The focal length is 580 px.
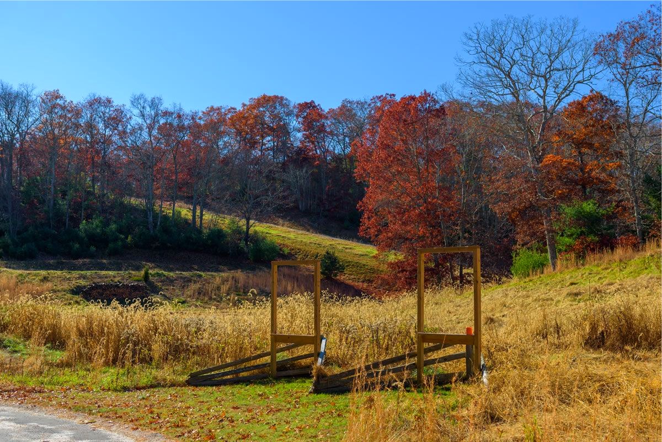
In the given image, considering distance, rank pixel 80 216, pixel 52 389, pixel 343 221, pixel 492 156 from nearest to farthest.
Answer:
1. pixel 52 389
2. pixel 492 156
3. pixel 80 216
4. pixel 343 221

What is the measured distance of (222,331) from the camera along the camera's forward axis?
12.5 metres

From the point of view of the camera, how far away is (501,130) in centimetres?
2822

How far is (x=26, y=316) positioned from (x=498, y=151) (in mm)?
29945

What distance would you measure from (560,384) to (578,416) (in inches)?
53.2

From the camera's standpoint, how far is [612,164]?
2731cm

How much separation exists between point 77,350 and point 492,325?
9248 millimetres

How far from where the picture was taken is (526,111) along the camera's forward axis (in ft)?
103

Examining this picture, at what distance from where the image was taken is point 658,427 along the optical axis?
586 centimetres

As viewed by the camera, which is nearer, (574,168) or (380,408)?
(380,408)

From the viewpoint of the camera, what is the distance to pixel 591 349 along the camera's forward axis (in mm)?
10750

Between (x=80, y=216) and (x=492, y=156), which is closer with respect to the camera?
(x=492, y=156)

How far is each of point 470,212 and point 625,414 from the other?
2672 centimetres

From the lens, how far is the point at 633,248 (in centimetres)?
2031

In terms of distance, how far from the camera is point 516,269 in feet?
77.4

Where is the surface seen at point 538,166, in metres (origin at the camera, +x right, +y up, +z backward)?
(9.41, 2.46, -26.09)

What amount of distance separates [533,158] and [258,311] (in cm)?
1681

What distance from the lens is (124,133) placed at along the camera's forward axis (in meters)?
45.0

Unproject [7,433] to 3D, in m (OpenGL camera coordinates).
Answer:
(-4.09, -2.69, -7.29)

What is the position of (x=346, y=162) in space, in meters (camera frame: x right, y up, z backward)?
(1.65, 6.38, -62.53)

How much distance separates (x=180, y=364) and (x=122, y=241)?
96.2 feet

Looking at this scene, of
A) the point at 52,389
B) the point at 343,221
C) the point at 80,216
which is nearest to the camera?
the point at 52,389

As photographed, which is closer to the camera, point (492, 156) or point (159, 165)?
point (492, 156)
